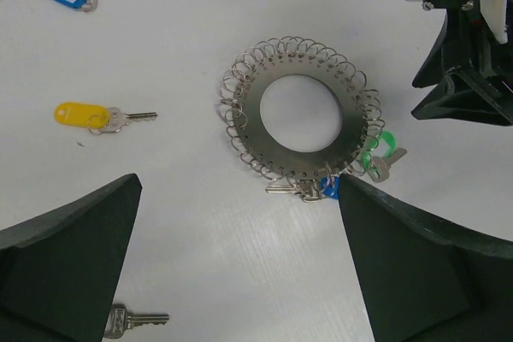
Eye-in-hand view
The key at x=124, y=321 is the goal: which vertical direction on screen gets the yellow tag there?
Down

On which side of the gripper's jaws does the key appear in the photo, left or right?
Left

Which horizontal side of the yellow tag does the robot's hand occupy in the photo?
Right

